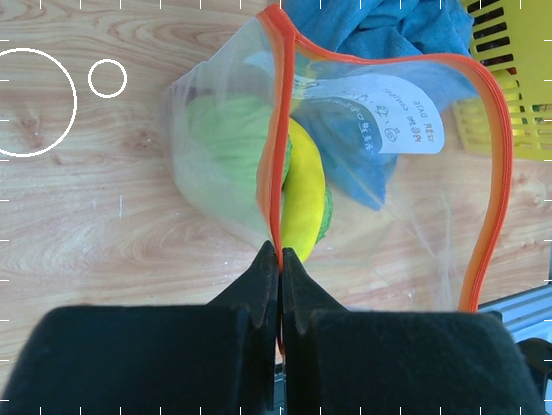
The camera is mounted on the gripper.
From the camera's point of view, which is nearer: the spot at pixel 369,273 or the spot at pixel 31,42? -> The spot at pixel 31,42 is the nearer one.
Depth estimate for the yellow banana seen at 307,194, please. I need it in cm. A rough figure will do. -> It's about 26 centimeters away.
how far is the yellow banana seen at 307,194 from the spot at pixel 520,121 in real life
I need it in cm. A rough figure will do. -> Estimated: 31 centimeters.
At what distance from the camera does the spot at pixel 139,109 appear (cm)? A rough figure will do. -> It's roughly 32 centimeters from the lens.
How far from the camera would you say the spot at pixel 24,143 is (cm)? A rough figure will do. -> I'd estimate 29 centimeters.
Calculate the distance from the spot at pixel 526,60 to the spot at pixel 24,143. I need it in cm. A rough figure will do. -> Around 49 centimeters.
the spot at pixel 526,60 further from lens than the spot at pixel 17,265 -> Yes.
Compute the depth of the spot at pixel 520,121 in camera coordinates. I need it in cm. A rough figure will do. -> I'd say 39 centimeters.
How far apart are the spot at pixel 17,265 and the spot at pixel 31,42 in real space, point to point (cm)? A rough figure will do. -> About 19 centimeters, straight-line.
